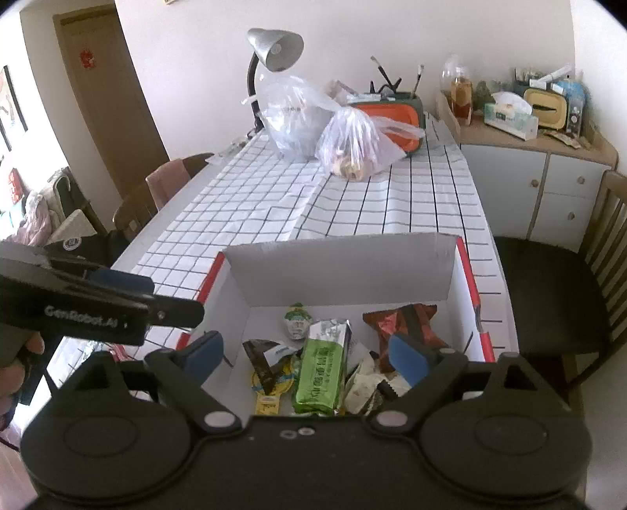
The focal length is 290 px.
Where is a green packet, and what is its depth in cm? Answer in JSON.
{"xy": [321, 369], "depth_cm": 27.9}
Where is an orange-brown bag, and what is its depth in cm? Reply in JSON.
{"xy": [404, 322], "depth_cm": 26.9}
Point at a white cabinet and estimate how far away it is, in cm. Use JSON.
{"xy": [549, 184], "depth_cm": 62.4}
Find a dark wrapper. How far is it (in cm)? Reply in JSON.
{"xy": [263, 361], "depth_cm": 29.4}
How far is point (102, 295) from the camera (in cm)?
10.1
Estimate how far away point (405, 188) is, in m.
0.56
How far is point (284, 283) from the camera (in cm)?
36.7
